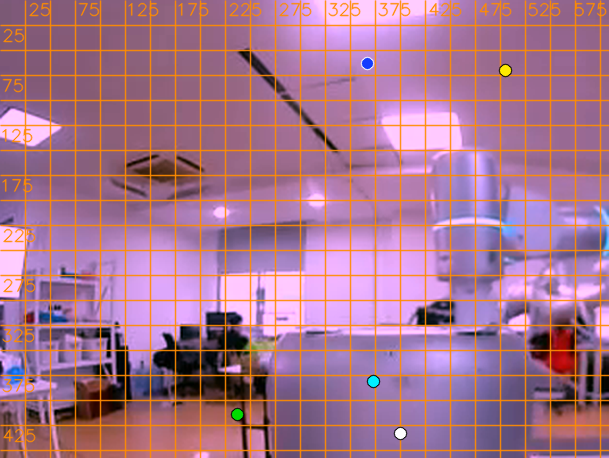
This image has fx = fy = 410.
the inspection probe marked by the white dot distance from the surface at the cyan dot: 1 cm.
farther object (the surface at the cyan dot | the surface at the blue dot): The surface at the blue dot.
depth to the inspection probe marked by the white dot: 6 cm.
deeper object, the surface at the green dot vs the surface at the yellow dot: The surface at the green dot.
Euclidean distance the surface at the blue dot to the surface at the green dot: 359 cm.
